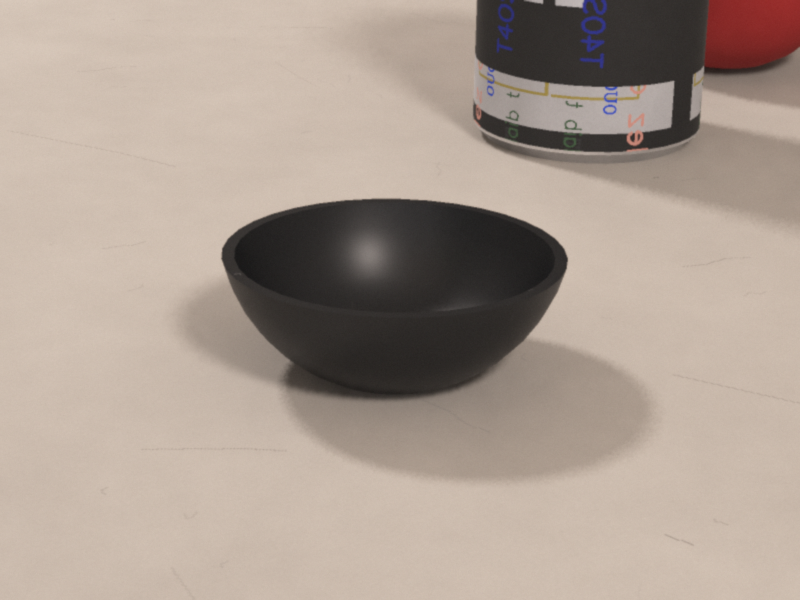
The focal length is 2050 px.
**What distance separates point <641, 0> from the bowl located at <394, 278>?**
Point <641, 0> and the bowl located at <394, 278> are 0.157 meters apart.

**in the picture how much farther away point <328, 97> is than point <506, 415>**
From the viewpoint, point <328, 97> is farther than point <506, 415> by approximately 0.244 meters.

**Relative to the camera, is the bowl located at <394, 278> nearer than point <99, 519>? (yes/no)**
no

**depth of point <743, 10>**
In this image, the depth of point <743, 10> is roughly 0.715 meters.

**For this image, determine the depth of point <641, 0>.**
Measured from the camera, point <641, 0> is 0.622 meters away.

